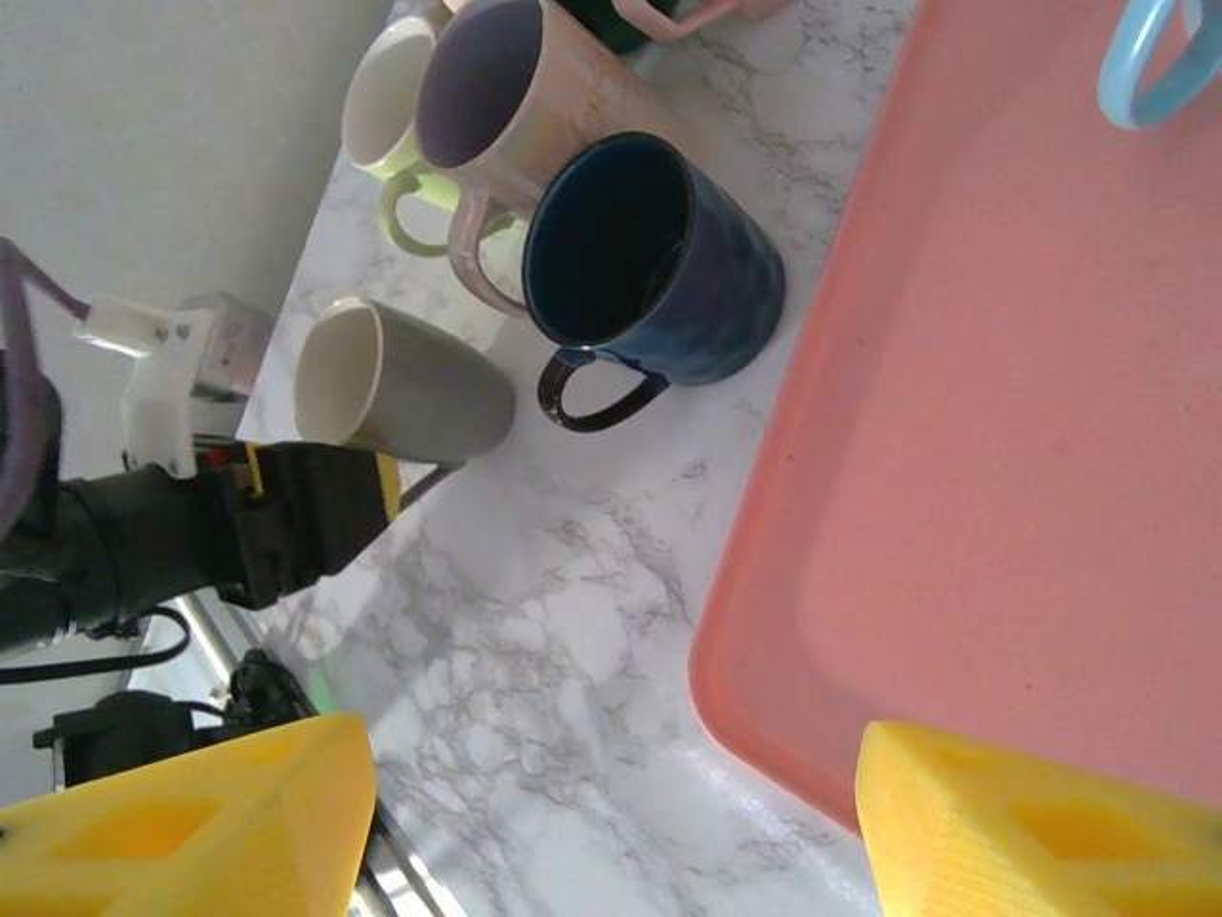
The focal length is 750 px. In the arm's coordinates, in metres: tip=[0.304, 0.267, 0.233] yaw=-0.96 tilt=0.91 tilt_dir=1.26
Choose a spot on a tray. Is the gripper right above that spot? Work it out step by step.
Tray: pixel (974, 549)
Going straight down, the gripper lands at: (1003, 694)
Error right in the picture ≈ -0.003 m
Error up in the picture ≈ 0.050 m
Picture right, in the arm's axes = (cos(yaw), sin(yaw)) = (cos(-0.96), sin(-0.96)) = (0.574, -0.819)
Picture up, in the arm's axes = (-sin(yaw), cos(yaw)) = (0.819, 0.574)
Move = error right * picture right + error up * picture up = -0.003 * (0.574, -0.819) + 0.050 * (0.819, 0.574) = (0.039, 0.031) m
Goal = tip + move = (0.304, 0.267) + (0.039, 0.031) = (0.343, 0.298) m
Length of the move = sqrt(0.039^2 + 0.031^2) = 0.050 m
Lined up (within 0.02 m)? 0.050 >= 0.02, so no
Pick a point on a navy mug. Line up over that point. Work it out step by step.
Navy mug: pixel (652, 266)
Going straight down, the gripper lands at: (1003, 694)
Error right in the picture ≈ -0.134 m
Error up in the picture ≈ 0.201 m
Picture right, in the arm's axes = (cos(yaw), sin(yaw)) = (cos(-0.96), sin(-0.96)) = (0.574, -0.819)
Picture up, in the arm's axes = (-sin(yaw), cos(yaw)) = (0.819, 0.574)
Move = error right * picture right + error up * picture up = -0.134 * (0.574, -0.819) + 0.201 * (0.819, 0.574) = (0.088, 0.225) m
Goal = tip + move = (0.304, 0.267) + (0.088, 0.225) = (0.392, 0.492) m
Length of the move = sqrt(0.088^2 + 0.225^2) = 0.242 m
Lined up to begin with (within 0.02 m)? 0.242 >= 0.02, so no
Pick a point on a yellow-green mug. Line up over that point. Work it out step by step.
Yellow-green mug: pixel (379, 106)
Going straight down, the gripper lands at: (1003, 694)
Error right in the picture ≈ -0.261 m
Error up in the picture ≈ 0.309 m
Picture right, in the arm's axes = (cos(yaw), sin(yaw)) = (cos(-0.96), sin(-0.96)) = (0.574, -0.819)
Picture up, in the arm's axes = (-sin(yaw), cos(yaw)) = (0.819, 0.574)
Move = error right * picture right + error up * picture up = -0.261 * (0.574, -0.819) + 0.309 * (0.819, 0.574) = (0.103, 0.391) m
Goal = tip + move = (0.304, 0.267) + (0.103, 0.391) = (0.407, 0.658) m
Length of the move = sqrt(0.103^2 + 0.391^2) = 0.404 m
Lined up to begin with (within 0.02 m)? 0.404 >= 0.02, so no
